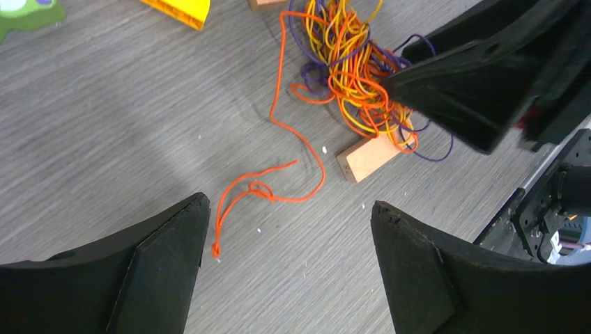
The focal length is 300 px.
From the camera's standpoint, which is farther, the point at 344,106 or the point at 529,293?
the point at 344,106

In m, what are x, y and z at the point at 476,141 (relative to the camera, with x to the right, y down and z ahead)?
(0.109, -0.016, 0.180)

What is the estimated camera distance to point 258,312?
22.3cm

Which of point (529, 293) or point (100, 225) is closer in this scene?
point (529, 293)

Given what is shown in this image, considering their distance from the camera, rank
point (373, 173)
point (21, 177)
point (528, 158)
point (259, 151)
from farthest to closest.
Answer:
point (528, 158) → point (373, 173) → point (259, 151) → point (21, 177)

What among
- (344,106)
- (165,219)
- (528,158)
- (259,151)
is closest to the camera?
(165,219)

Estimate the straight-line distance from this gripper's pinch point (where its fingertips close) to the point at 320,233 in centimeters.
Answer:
10.3

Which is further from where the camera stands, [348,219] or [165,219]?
[348,219]

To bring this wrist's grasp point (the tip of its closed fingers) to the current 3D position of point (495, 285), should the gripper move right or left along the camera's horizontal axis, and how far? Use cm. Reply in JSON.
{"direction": "right", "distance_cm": 4.2}

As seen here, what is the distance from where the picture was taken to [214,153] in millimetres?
204

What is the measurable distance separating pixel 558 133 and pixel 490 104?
0.03m

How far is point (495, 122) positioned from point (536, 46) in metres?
0.05

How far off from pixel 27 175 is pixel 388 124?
9.49 inches

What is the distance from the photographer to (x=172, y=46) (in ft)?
0.62

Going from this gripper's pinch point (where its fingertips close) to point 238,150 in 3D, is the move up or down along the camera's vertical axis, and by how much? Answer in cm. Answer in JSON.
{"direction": "up", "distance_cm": 3.0}

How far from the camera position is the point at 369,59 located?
0.671 ft

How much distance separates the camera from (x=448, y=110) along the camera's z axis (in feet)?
0.61

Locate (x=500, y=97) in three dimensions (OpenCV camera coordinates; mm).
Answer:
(109, -37, 158)

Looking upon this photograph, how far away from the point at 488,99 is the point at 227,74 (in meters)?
0.16

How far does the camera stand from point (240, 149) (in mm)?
212

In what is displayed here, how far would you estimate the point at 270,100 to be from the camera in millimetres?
220

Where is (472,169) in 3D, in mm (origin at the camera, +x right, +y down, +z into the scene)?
(192, 2, 324)

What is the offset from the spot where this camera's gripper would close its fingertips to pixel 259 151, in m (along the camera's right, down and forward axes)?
(-0.023, -0.030, 0.069)

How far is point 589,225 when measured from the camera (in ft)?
1.43

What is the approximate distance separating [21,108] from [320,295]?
0.762ft

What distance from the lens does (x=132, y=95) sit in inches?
7.15

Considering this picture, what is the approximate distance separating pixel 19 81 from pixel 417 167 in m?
0.30
